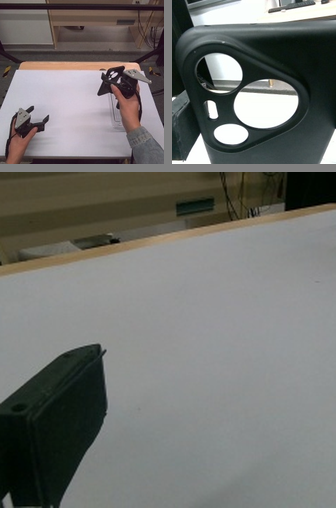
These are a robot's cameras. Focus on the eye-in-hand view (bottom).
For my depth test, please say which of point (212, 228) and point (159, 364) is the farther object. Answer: Point (212, 228)
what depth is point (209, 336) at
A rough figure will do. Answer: 25 centimeters
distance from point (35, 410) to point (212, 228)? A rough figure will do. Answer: 51 centimeters
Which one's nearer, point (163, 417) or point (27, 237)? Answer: Point (163, 417)
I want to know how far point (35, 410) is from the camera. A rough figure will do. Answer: 6 centimeters
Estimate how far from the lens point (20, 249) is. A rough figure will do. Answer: 133 centimeters
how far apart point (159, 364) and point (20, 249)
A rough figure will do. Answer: 132 centimeters
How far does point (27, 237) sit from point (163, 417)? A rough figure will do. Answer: 135 centimeters
